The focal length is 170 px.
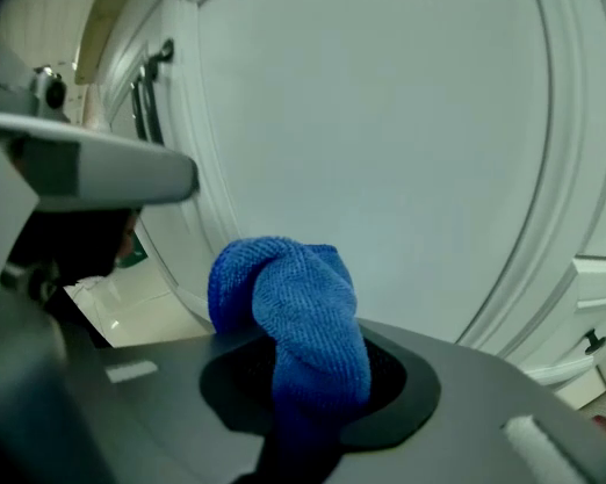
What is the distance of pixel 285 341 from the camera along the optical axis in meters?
0.08

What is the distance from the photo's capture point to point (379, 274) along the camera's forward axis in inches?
4.50

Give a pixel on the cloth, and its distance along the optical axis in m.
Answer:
[293,315], 0.078 m

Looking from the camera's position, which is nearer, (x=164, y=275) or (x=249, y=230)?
(x=249, y=230)

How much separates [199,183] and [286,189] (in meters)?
0.09

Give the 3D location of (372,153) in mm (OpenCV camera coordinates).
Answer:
(34, -44, 77)

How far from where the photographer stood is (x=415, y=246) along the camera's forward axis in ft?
0.30

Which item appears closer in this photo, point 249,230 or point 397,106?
point 397,106

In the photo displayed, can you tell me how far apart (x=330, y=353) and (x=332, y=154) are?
97 mm

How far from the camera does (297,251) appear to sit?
0.08m

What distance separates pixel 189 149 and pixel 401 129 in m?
0.15

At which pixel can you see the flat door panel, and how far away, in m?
[391,136], 0.068 m

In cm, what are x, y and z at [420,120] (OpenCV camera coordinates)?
(5.2, -5.5, 5.8)

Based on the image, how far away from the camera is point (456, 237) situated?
3.04 inches

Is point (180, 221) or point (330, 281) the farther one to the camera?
point (180, 221)

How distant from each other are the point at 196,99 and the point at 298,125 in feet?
0.28

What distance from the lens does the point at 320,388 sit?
7.0cm

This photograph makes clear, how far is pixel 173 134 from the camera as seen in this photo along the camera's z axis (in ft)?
0.41

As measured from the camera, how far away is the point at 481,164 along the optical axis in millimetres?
54
